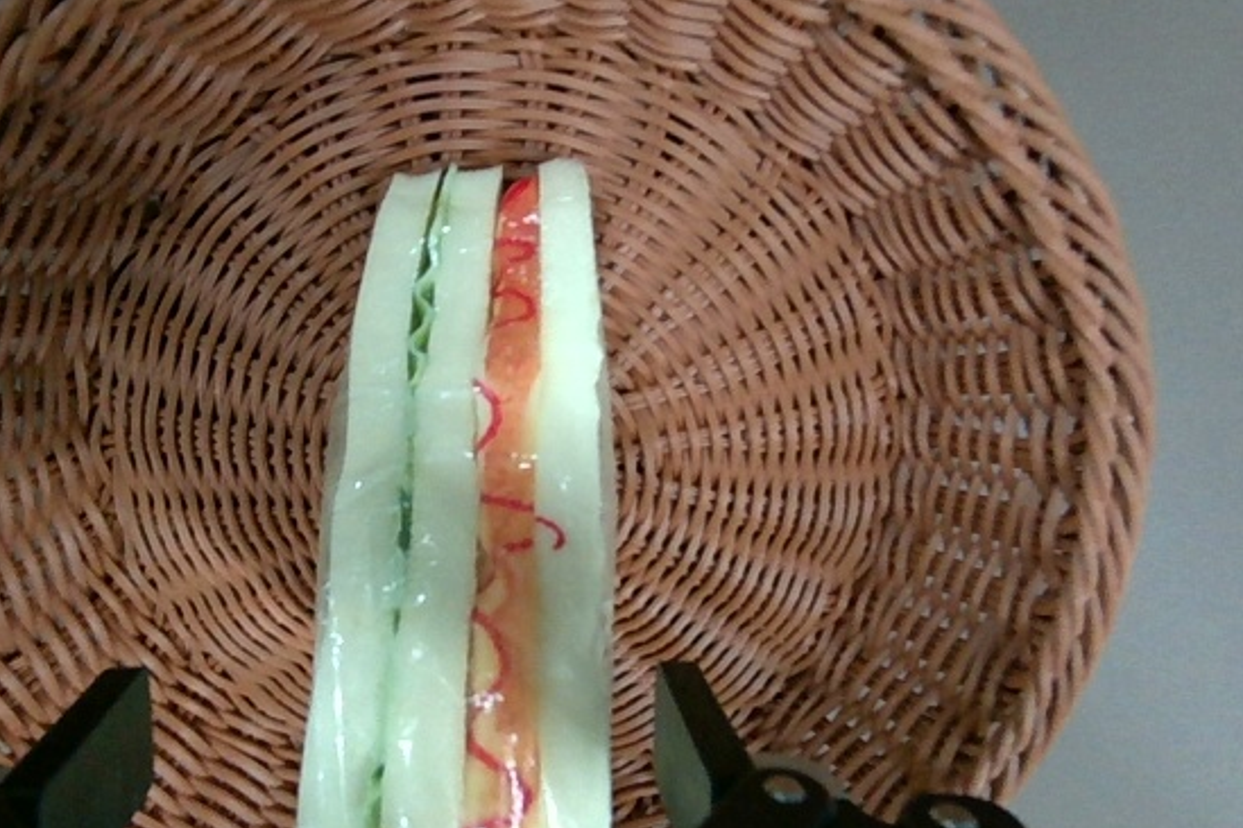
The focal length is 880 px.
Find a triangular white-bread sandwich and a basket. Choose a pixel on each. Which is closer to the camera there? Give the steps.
Triangular white-bread sandwich: pixel (458, 740), depth ≈ 13.8 cm
Basket: pixel (875, 320), depth ≈ 23.1 cm
Compare the depths: 13.8 < 23.1
Closer to the camera: triangular white-bread sandwich
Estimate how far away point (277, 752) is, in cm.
25.9
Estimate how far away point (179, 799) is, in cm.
24.0
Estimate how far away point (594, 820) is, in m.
0.141
